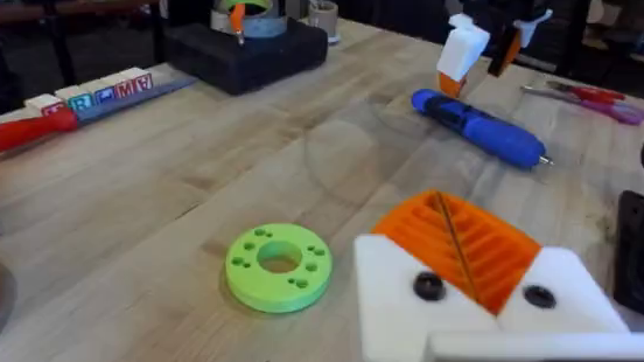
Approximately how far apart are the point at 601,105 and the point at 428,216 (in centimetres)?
73.7

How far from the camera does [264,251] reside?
37.5cm

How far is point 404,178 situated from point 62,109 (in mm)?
423

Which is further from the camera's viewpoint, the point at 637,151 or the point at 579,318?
the point at 637,151

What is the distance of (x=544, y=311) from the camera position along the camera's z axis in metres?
0.105

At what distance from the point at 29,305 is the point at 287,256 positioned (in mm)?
200

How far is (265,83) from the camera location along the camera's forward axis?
680 millimetres

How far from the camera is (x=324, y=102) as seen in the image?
66.1 centimetres

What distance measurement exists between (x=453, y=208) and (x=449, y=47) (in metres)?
0.440

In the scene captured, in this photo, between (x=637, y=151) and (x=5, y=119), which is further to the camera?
(x=637, y=151)

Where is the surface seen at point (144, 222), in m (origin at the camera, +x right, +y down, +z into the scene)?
(-0.170, 0.040, 0.411)

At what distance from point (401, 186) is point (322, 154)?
109 millimetres

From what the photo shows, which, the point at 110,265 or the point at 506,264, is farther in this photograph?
the point at 110,265

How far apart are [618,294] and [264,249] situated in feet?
1.055

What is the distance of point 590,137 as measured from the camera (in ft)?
2.108

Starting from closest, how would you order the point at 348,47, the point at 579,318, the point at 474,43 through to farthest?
the point at 579,318, the point at 474,43, the point at 348,47

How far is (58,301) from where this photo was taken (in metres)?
0.333

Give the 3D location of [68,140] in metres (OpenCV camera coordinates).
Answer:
(-0.302, -0.048, 0.516)

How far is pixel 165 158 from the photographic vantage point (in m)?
0.502

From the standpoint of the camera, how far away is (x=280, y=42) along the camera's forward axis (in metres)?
0.686

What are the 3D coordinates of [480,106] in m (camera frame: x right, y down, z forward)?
(0.262, -0.123, 0.696)

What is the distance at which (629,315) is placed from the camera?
1.192ft

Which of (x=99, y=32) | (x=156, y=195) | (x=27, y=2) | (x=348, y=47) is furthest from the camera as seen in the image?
(x=99, y=32)
